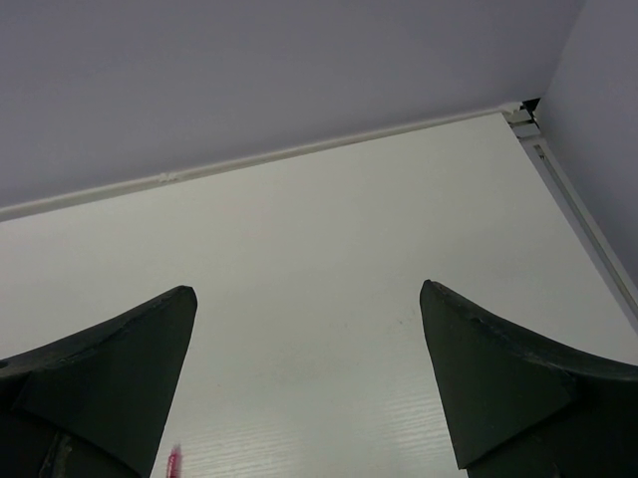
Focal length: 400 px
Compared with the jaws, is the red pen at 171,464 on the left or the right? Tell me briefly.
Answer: Confirmed: left.
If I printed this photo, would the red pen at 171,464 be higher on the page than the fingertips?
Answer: No.
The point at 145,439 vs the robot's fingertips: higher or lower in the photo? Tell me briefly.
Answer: The point at 145,439 is lower in the photo.
